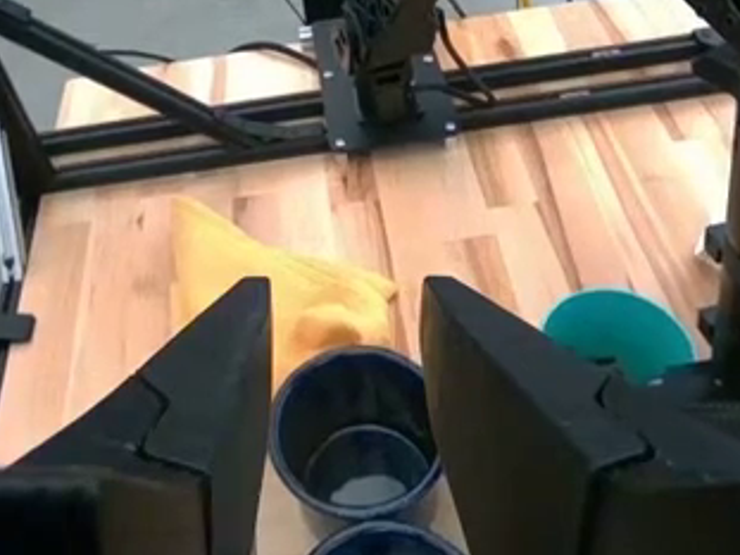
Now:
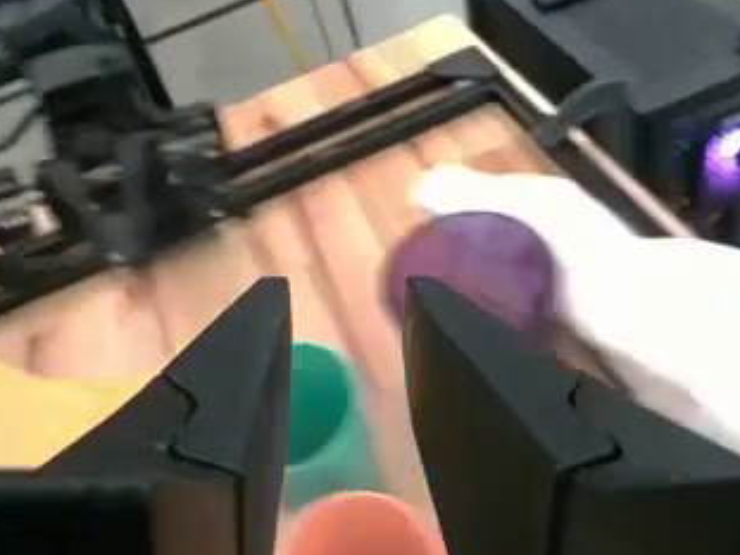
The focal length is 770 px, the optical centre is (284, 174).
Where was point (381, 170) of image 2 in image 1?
[628, 127]
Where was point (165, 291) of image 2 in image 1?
[381, 190]
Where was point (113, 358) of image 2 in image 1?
[324, 240]
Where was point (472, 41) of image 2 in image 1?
out of view
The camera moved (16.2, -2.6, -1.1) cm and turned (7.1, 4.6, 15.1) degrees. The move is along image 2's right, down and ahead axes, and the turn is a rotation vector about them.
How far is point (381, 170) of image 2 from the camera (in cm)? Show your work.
Same point in image 1: (628, 127)
Lens distortion: small
Corrected for the turn = (628, 127) rotated by (-7.1, -4.6, -15.1) degrees = (544, 145)
Disparity in x = 544 - 381 = 163 px
Pixels from centre = 544 - 284 = 260 px
Depth = (focal length × move right - pixels from centre × move ahead) / disparity = (770 × 16.2 - 260 × (-1.1)) / 163 = (12474 - (-286)) / 163 = 12760 / 163 = 78.3 cm
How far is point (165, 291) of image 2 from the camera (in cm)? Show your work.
Same point in image 1: (381, 190)
Lens distortion: small
Corrected for the turn = (381, 190) rotated by (-7.1, -4.6, -15.1) degrees = (333, 267)
Disparity in x = 333 - 165 = 168 px
Pixels from centre = 333 - 284 = 49 px
Depth = (focal length × move right - pixels from centre × move ahead) / disparity = (770 × 16.2 - 49 × (-1.1)) / 168 = (12474 - (-53.9)) / 168 = 12527.9 / 168 = 74.6 cm
